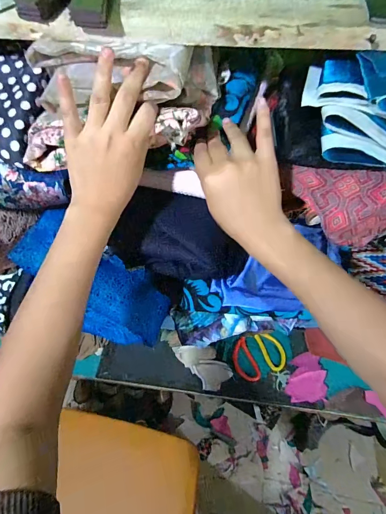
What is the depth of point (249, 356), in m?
0.801
